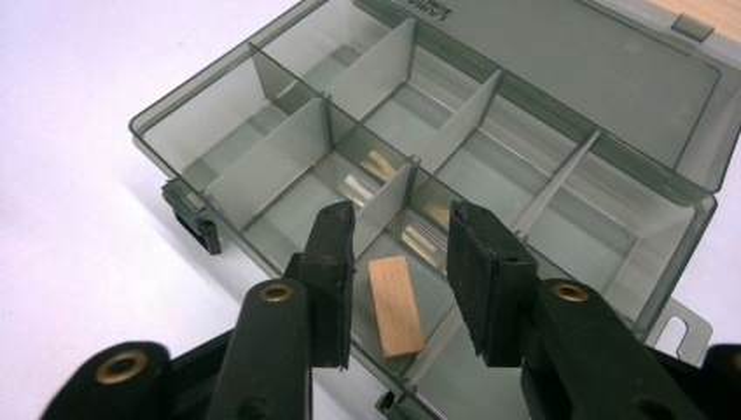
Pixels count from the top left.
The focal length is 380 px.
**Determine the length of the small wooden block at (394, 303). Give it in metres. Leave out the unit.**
0.035

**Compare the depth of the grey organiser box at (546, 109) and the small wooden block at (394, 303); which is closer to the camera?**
small wooden block

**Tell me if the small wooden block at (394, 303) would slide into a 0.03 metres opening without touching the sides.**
yes

